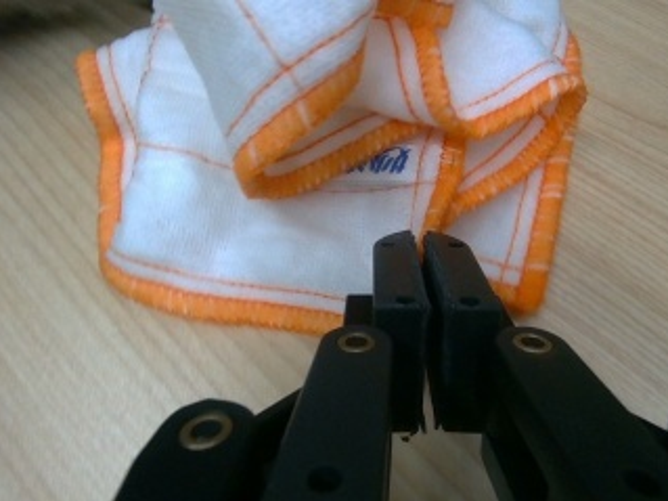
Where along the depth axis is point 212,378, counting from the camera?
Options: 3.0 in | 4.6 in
4.6 in
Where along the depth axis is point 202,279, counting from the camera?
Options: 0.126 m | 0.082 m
0.126 m
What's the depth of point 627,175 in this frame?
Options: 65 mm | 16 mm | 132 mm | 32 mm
132 mm
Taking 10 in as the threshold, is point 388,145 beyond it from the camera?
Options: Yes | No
No
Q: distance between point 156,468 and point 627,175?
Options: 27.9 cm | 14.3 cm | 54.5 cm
14.3 cm
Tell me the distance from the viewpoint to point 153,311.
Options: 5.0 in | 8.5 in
5.0 in
